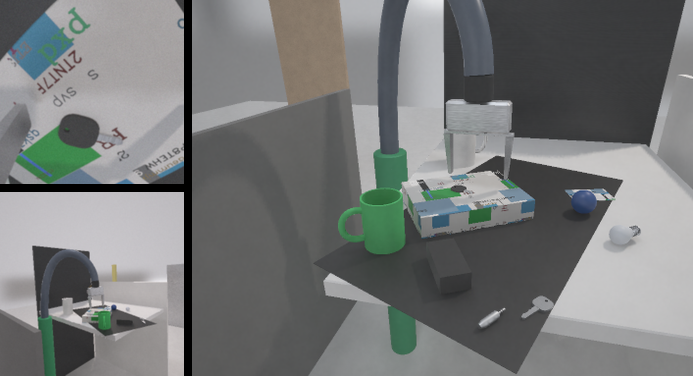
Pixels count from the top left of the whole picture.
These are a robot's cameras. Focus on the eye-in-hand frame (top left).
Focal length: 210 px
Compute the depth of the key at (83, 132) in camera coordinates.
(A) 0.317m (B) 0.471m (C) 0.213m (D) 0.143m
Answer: D
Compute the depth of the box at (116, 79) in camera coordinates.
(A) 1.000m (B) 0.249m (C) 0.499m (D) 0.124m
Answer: D
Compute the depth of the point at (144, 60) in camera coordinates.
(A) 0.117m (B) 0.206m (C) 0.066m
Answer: A
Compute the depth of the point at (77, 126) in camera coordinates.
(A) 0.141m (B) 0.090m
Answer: A
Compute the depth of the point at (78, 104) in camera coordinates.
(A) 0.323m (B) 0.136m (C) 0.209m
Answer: B
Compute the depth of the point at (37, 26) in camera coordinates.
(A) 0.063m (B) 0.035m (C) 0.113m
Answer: C
